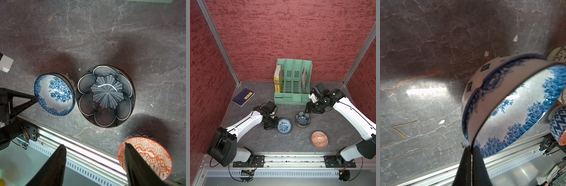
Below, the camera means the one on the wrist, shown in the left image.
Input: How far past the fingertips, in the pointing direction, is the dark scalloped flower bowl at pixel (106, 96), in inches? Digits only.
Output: 5.9
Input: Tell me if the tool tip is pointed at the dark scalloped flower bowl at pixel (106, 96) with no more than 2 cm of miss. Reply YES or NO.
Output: NO
